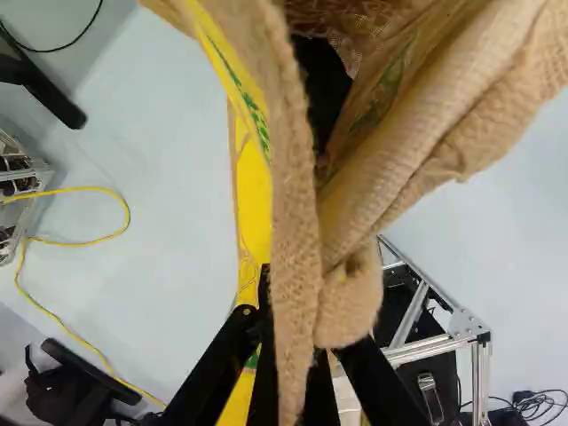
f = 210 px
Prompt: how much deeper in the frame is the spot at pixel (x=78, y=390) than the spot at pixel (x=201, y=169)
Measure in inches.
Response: The spot at pixel (x=78, y=390) sits 8.6 inches further back.

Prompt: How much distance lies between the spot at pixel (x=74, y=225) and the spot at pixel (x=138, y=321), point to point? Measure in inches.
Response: Roughly 20.5 inches in a straight line.

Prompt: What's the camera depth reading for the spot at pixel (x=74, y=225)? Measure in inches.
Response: It's roughly 33.9 inches from the lens.

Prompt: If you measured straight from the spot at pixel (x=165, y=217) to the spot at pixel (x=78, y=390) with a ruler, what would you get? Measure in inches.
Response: The distance is about 41.4 inches.

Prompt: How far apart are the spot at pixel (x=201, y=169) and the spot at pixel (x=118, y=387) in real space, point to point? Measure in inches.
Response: About 51.4 inches, straight-line.

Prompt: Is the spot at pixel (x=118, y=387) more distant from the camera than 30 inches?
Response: yep

